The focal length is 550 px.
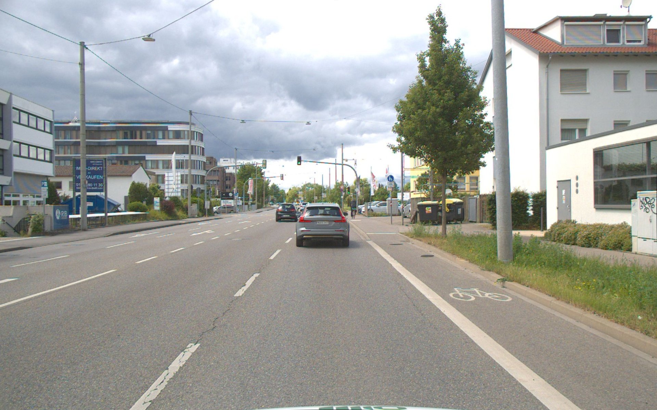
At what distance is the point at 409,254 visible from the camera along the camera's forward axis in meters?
16.2

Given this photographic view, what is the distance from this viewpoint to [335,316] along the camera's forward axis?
7.30 meters

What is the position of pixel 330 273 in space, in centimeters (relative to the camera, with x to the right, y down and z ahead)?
(-7, 145, 1160)

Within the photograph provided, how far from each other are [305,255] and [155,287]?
662cm

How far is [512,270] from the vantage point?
10.6 m

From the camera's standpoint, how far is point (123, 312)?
7434 millimetres

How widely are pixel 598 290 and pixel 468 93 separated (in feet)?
44.5

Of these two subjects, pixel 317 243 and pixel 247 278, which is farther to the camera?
pixel 317 243

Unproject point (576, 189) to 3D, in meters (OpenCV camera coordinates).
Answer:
(9.84, -0.47, 22.39)

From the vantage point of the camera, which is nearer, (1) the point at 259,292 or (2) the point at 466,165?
(1) the point at 259,292

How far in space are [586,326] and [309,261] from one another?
8.23 metres

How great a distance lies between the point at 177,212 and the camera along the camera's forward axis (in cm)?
5121

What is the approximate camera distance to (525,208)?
28095mm

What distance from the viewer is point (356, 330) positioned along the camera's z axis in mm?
6680

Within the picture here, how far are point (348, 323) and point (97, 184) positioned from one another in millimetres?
32440

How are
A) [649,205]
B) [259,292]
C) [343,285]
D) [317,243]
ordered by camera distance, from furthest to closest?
[317,243], [649,205], [343,285], [259,292]

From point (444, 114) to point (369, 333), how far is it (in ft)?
52.4

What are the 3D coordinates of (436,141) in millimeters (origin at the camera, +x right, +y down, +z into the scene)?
(3908, -2183, 21112)

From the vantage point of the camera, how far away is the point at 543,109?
30.7 meters

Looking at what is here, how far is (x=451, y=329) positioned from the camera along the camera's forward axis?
6.55 m

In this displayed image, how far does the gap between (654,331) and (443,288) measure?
12.9ft

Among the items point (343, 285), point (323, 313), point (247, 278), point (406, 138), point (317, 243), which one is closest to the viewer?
point (323, 313)

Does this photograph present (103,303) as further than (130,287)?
No
